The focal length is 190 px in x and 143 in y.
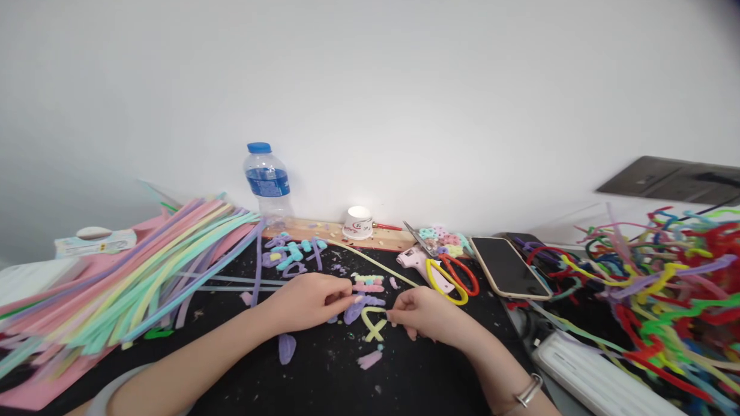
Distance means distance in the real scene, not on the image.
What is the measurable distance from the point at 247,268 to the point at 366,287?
0.205m

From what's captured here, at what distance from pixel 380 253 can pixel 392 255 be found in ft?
0.081

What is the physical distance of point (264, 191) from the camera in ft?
1.064

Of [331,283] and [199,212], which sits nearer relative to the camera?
[331,283]

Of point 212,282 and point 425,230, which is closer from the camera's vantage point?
point 212,282

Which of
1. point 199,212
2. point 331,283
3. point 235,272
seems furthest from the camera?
point 199,212

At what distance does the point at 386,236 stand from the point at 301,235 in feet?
0.612

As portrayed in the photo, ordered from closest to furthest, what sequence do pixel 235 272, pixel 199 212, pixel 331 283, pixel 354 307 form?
pixel 331 283 → pixel 354 307 → pixel 235 272 → pixel 199 212

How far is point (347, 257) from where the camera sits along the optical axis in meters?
0.363

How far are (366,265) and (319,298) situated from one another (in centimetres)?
13.6

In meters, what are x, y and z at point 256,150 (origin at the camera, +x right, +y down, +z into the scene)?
(-0.173, -0.117, 0.292)

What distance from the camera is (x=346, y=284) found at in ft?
0.847

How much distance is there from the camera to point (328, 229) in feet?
1.413

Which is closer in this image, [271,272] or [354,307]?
[354,307]

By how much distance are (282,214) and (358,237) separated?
0.199m

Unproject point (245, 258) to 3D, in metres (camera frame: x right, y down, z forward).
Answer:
(-0.223, 0.119, 0.339)

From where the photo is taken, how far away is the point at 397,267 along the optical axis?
1.154 ft

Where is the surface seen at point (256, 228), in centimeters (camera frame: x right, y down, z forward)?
(-23.6, 5.6, 39.5)

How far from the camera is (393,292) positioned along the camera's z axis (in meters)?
0.305

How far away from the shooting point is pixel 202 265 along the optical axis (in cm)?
30.9

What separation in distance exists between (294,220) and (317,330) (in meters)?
0.288

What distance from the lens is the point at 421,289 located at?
0.858 feet

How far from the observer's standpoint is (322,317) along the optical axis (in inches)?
8.74
